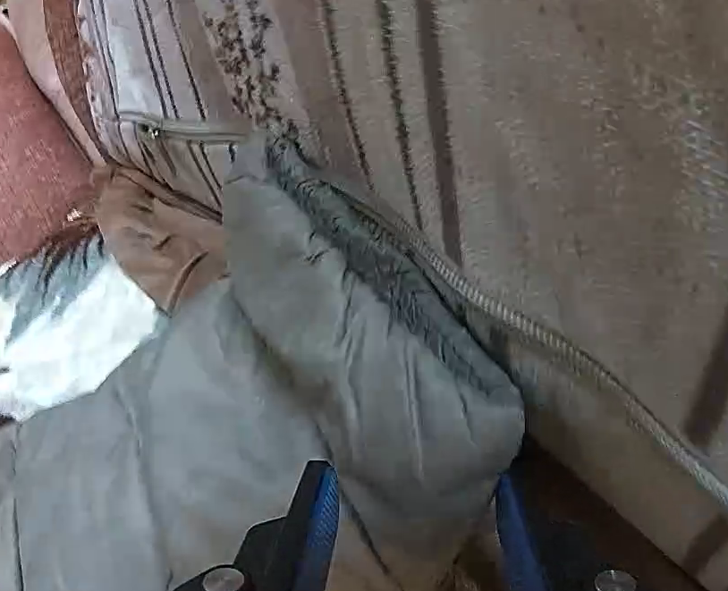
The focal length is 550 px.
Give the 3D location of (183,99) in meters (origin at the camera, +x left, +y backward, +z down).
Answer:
(0.082, -0.229, -0.089)

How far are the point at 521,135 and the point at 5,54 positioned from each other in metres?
0.467

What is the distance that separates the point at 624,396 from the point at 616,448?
19 mm

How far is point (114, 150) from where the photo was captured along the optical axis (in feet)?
1.086

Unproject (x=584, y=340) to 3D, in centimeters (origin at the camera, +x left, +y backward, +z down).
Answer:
(-4.1, -9.8, 0.8)

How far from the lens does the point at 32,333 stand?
297 millimetres

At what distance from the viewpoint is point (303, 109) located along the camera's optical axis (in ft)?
0.507

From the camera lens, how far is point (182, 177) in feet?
0.931

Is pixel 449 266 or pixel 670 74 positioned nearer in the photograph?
pixel 670 74

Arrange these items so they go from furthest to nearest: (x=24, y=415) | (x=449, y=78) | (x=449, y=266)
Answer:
(x=24, y=415) > (x=449, y=266) > (x=449, y=78)

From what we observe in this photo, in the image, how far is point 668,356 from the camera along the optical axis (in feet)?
0.260

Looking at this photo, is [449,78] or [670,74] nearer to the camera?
[670,74]

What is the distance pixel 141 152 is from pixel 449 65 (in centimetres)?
25.9

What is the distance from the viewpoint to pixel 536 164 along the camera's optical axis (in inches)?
3.41

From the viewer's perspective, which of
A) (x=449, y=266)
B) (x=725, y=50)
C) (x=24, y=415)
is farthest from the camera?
(x=24, y=415)

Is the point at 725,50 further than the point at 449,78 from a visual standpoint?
No

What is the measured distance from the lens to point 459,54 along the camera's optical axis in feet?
0.290

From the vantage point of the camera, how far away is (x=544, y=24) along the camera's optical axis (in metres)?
0.070

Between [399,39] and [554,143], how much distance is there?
41mm

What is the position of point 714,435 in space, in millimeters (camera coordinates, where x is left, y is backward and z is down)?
(-58, -77, 23)

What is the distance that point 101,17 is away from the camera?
262 mm

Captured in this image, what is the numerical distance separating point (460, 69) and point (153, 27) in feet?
0.622

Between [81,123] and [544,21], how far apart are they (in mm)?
397
